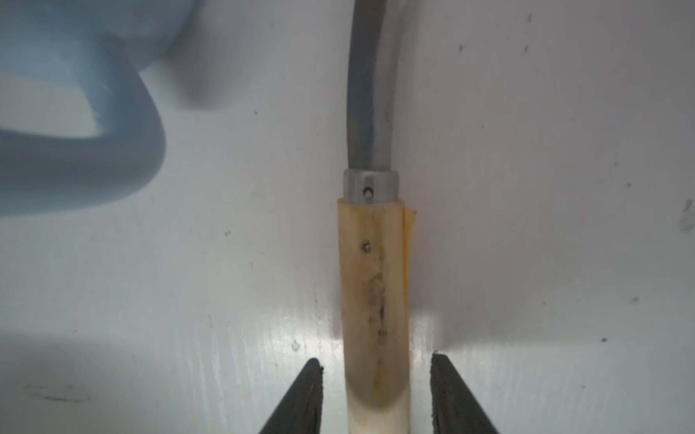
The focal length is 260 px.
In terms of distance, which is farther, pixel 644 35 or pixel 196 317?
pixel 196 317

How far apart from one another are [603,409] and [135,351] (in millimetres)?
194

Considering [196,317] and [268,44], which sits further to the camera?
[196,317]

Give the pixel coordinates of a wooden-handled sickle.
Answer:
(373, 285)

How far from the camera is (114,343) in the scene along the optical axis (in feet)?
0.382

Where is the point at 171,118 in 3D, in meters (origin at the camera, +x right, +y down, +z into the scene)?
(-0.060, -0.032, 0.091)

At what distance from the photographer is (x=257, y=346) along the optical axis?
0.110m

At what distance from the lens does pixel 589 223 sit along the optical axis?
0.086 m

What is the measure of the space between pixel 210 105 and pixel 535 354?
0.143 meters

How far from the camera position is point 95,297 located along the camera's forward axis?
0.112 metres

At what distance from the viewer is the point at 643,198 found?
0.082 metres

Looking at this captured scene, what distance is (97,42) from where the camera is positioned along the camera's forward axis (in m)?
0.071

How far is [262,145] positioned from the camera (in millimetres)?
91

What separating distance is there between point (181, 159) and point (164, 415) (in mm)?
113

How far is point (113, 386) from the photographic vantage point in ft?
0.400

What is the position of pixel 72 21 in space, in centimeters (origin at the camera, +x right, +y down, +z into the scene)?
(-7.0, -4.6, 6.8)

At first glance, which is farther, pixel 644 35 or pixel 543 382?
pixel 543 382

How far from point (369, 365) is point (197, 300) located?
0.073m
